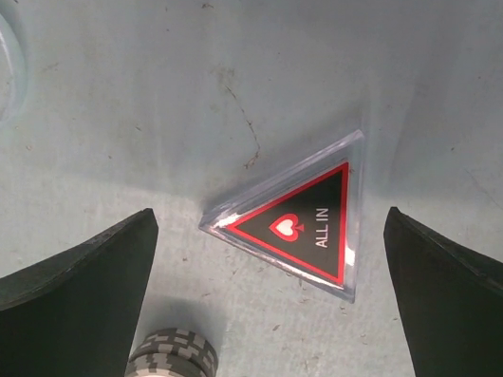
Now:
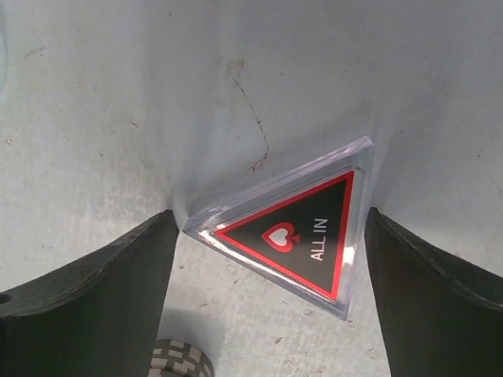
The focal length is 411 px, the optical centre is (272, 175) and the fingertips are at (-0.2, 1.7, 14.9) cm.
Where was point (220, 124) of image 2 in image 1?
[215, 127]
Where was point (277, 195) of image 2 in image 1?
[282, 189]
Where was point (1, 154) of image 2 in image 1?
[22, 159]
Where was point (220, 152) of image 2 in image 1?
[216, 152]
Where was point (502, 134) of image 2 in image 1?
[473, 129]
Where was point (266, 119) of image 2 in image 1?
[256, 121]
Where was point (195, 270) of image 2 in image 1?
[197, 262]
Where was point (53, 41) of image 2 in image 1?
[66, 57]
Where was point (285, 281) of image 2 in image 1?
[290, 269]
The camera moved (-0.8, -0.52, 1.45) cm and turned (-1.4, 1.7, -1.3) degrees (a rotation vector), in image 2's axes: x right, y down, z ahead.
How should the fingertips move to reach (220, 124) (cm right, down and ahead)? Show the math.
Same point in image 1: (215, 127)
Lens distortion: small
With the camera's turn undone = (215, 127) rotated by (1.4, -1.7, 1.3) degrees = (204, 115)
Parallax in x = 204 − 220 = -16 px
Pixels from centre = 204 − 272 = -68 px
Depth = (focal length × move right − pixels from centre × move ahead) ÷ parallax = (411 × (-0.8) − (-68) × 1.45) ÷ (-16) = (-328.8 − (-98.6)) ÷ (-16) = -230.2 ÷ (-16) = 14.4 cm
Right of the camera = (x − centre x) × depth ÷ focal length = (220 − 272) × 14.4 ÷ 411 = -1.8 cm
Down from the camera = (y − centre y) × depth ÷ focal length = (124 − 175) × 14.4 ÷ 411 = -1.8 cm
Offset = (right, down, depth) − fingertips = (-1.8, -1.8, 14.4) − (-0.2, 1.7, 14.9) = (-1.6, -3.5, -0.5) cm
Is that point where the fingertips would close? no
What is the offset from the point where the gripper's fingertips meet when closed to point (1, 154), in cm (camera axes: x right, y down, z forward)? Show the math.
Same point in image 1: (22, 159)
Lens distortion: small
With the camera's turn undone = (22, 159) rotated by (1.4, -1.7, 1.3) degrees = (5, 143)
Parallax in y = 143 − 154 = -11 px
Pixels from centre = 143 − 175 = -32 px
Depth = (focal length × move down − pixels from centre × move ahead) ÷ parallax = (411 × (-0.52) − (-32) × 1.45) ÷ (-11) = (-213.72 − (-46.4)) ÷ (-11) = -167.32 ÷ (-11) = 15.2 cm
Right of the camera = (x − centre x) × depth ÷ focal length = (1 − 272) × 15.2 ÷ 411 = -10.0 cm
Down from the camera = (y − centre y) × depth ÷ focal length = (154 − 175) × 15.2 ÷ 411 = -0.8 cm
Offset = (right, down, depth) − fingertips = (-10.0, -0.8, 15.2) − (-0.2, 1.7, 14.9) = (-9.8, -2.5, 0.3) cm
Is that point where the fingertips would close? no
